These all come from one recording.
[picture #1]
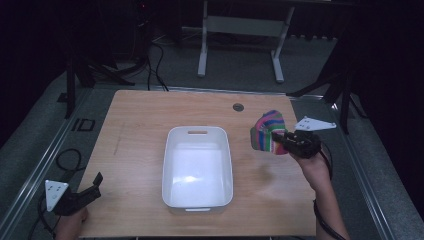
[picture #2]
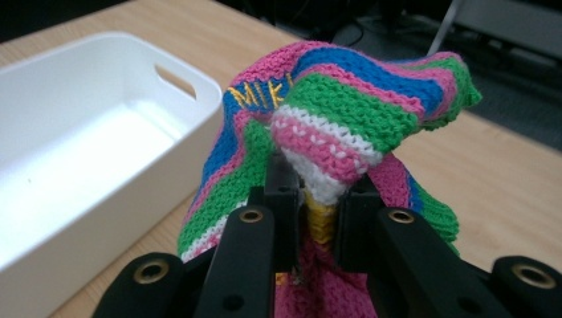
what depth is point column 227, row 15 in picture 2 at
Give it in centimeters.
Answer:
Roughly 57.7 centimeters
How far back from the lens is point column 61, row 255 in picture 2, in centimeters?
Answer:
Roughly 19.8 centimeters
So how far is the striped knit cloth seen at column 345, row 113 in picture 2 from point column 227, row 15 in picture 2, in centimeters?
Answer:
Roughly 58.3 centimeters
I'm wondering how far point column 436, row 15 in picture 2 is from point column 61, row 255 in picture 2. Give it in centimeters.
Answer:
Roughly 187.6 centimeters
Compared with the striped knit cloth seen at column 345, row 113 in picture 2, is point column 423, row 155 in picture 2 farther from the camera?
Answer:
Yes
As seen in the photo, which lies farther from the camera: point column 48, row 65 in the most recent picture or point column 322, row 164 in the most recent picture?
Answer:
Point column 48, row 65 in the most recent picture
